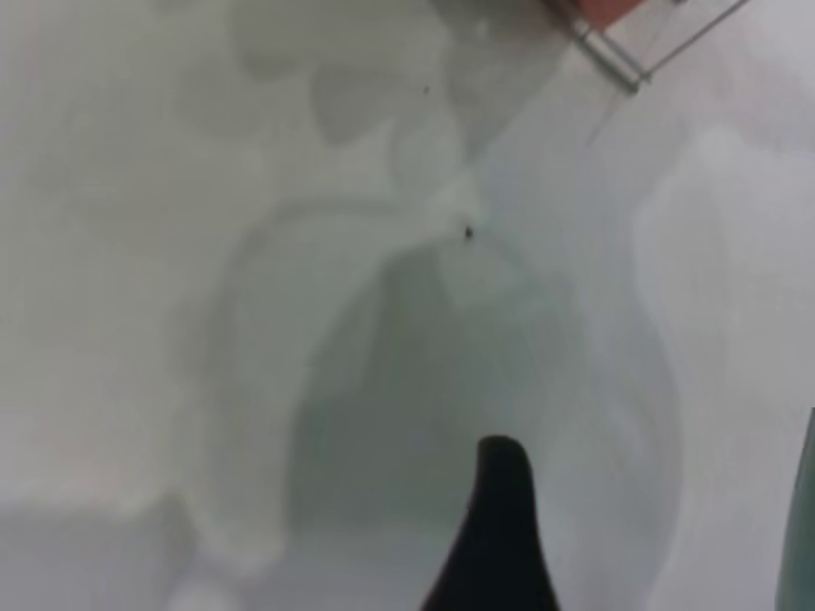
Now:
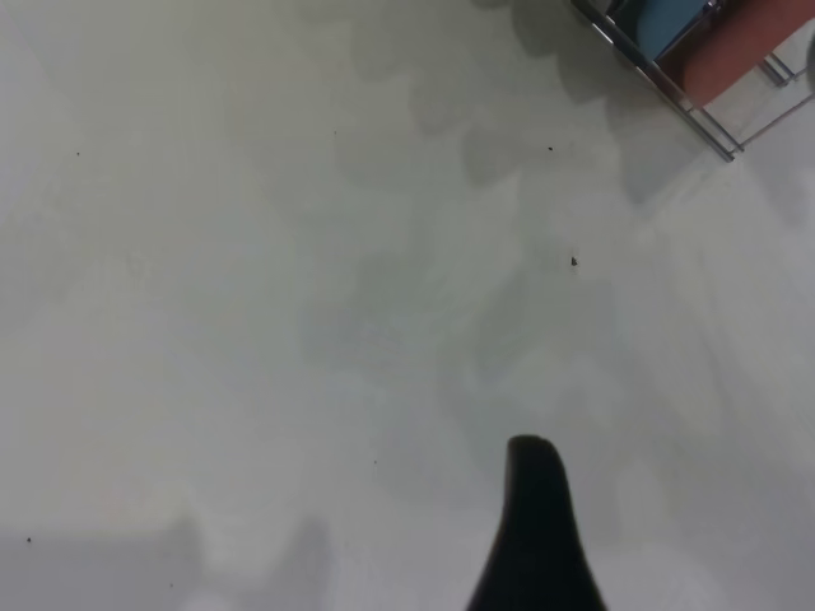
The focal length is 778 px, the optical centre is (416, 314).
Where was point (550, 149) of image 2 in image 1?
[424, 91]
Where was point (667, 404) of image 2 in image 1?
[590, 397]
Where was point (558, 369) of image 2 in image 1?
[458, 374]
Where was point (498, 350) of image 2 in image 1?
[381, 360]
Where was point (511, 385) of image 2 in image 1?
[401, 403]
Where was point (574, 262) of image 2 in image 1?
[469, 233]
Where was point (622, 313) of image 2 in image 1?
[528, 292]
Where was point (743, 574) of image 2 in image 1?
[689, 588]
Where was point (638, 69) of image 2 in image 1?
out of view
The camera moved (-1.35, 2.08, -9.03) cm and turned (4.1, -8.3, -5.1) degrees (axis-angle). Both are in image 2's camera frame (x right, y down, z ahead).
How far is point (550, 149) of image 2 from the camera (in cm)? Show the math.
Same point in image 1: (424, 91)
Lens distortion: small
With the camera's turn undone = (424, 91) rotated by (-4.1, 8.3, 5.1) degrees = (554, 154)
Disparity in y = 154 − 149 = 5 px, too small to triangulate
Depth ≈ 42.6 cm
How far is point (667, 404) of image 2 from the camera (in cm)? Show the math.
Same point in image 1: (590, 397)
Lens distortion: small
With the camera's turn undone = (590, 397) rotated by (-4.1, 8.3, 5.1) degrees = (705, 480)
Disparity in y = 480 − 404 = 76 px
Pixels from centre = 480 − 314 = 166 px
Depth = (focal length × move down − pixels from centre × move ahead) / disparity = (778 × 2.08 − 166 × (-9.03)) / 76 = (1618.24 − (-1498.98)) / 76 = 3117.22 / 76 = 41.0 cm
